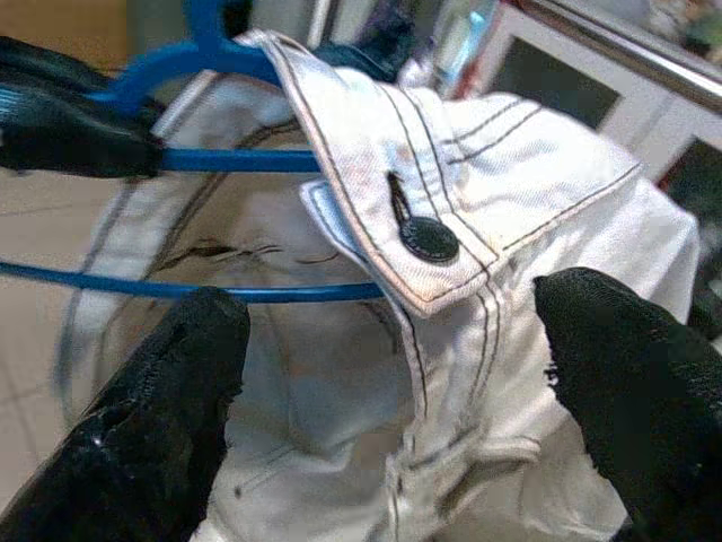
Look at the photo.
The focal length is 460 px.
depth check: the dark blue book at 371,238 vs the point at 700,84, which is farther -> dark blue book not visible
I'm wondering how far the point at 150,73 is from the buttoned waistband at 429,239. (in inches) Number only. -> 4.3
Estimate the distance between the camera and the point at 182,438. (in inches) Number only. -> 2.8
